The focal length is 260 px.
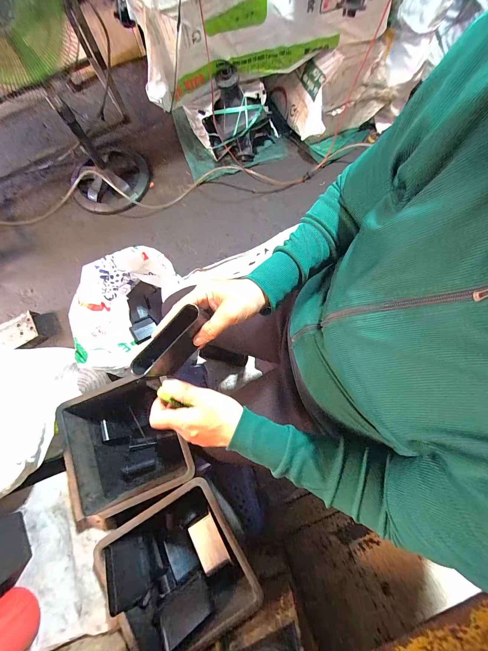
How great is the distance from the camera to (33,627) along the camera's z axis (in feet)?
1.72

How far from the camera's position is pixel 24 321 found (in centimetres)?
110.0

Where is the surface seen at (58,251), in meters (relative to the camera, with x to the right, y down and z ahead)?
(-0.913, -0.365, 1.284)

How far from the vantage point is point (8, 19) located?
698mm

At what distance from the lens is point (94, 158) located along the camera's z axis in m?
1.21

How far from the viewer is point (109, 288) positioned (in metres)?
0.80

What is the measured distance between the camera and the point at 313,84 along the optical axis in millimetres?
1143

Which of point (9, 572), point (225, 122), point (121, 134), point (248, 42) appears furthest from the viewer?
point (121, 134)

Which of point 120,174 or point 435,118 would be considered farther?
point 120,174

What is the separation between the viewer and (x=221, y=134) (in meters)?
1.19

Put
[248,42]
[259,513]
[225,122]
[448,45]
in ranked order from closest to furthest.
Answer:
[259,513], [248,42], [225,122], [448,45]

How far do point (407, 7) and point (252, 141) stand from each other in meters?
0.74

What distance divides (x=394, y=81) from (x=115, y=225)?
5.004 feet

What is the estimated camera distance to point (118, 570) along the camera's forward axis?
1.727 feet

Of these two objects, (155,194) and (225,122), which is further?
(155,194)

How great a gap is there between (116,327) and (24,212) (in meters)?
0.85

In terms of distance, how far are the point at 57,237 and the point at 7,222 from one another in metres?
0.23

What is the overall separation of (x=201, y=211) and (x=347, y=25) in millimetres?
875

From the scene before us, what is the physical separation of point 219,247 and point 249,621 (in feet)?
3.97

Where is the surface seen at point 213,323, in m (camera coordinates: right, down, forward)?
(-0.036, -0.002, 0.312)

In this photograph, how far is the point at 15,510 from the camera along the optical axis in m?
0.60

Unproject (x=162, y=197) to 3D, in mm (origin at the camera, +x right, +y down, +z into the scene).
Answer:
(-415, -647, 1321)

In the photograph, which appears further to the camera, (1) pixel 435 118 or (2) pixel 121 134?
(2) pixel 121 134
